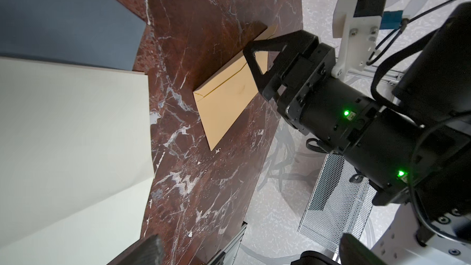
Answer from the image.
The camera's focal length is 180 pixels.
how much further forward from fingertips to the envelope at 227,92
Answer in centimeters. About 22.8 centimeters
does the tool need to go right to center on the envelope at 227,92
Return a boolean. False
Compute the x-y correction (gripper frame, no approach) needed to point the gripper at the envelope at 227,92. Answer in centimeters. Left by 3.6 centimeters and up by 2.6 centimeters
